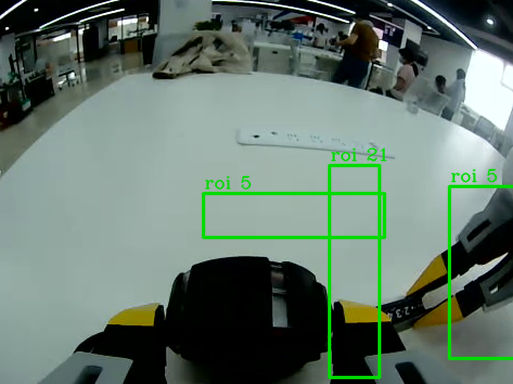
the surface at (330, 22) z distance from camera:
4.8 m
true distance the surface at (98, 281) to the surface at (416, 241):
0.3 m
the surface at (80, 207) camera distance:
0.2 m
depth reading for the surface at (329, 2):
4.6 m
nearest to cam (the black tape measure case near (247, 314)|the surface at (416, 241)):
the black tape measure case near (247, 314)
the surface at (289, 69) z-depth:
2.9 m
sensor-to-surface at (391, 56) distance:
2.8 m
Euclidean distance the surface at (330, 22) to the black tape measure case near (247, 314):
6.9 m
